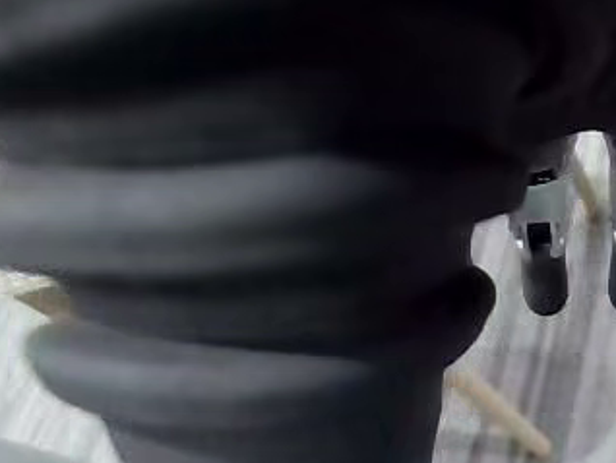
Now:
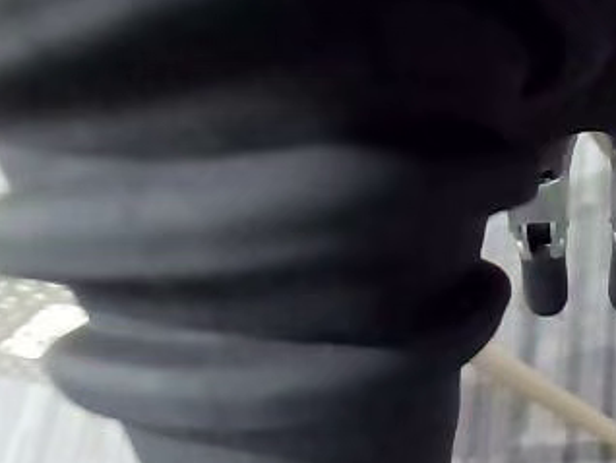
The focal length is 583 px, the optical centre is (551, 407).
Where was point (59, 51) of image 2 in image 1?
on the gripper
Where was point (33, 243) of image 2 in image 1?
on the gripper
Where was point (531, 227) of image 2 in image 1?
on the gripper
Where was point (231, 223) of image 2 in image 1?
on the gripper
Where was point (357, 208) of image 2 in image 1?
on the gripper
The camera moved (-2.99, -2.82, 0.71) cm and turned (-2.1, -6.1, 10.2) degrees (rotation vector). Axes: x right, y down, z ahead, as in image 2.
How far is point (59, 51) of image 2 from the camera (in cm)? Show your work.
Same point in image 1: it moves with the camera, so can't triangulate
Estimated depth ≈ 3.8 cm
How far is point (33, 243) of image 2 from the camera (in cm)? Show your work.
Same point in image 1: it moves with the camera, so can't triangulate
Estimated depth ≈ 4.6 cm
